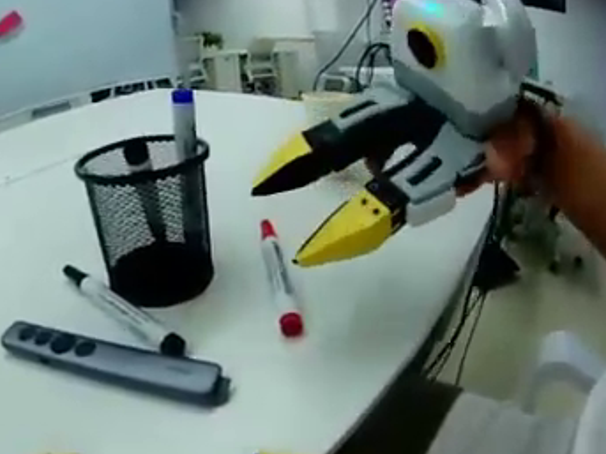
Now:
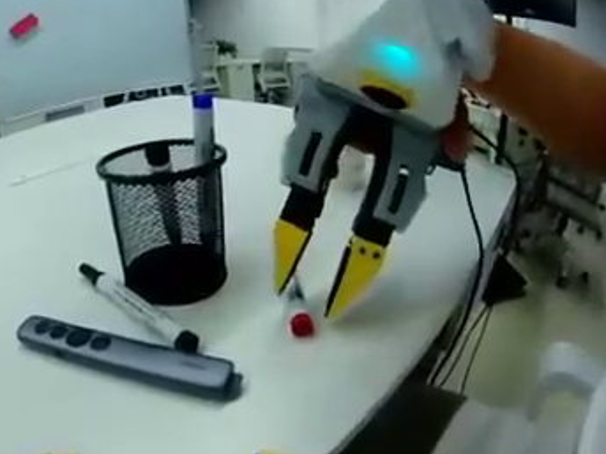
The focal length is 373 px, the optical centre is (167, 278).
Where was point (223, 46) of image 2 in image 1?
[209, 38]
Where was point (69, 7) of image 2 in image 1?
[53, 4]
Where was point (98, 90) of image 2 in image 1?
[83, 86]
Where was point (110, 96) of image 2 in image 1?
[96, 91]
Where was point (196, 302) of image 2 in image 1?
[182, 303]
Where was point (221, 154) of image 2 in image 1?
[204, 149]
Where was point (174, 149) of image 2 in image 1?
[154, 146]
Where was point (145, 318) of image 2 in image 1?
[130, 322]
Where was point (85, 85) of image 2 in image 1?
[71, 81]
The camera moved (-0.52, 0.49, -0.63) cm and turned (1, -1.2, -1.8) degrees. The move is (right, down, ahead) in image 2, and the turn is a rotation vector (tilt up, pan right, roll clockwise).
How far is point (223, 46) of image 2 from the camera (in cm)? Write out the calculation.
In image 1: (209, 38)
Lens distortion: too large to triangulate
Depth by eye: about 390.0 cm
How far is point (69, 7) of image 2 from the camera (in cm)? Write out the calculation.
In image 1: (53, 4)
Lens distortion: too large to triangulate
Depth by eye: about 111.1 cm
